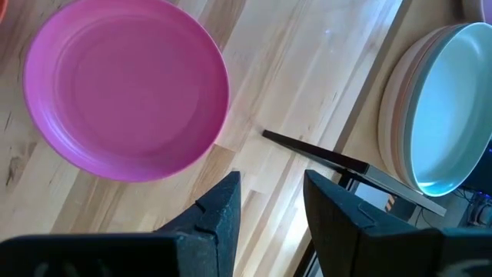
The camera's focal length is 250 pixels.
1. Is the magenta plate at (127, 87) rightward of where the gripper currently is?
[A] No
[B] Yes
[A]
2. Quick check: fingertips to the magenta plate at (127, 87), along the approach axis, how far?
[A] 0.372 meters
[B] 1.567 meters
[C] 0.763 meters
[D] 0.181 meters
[D]
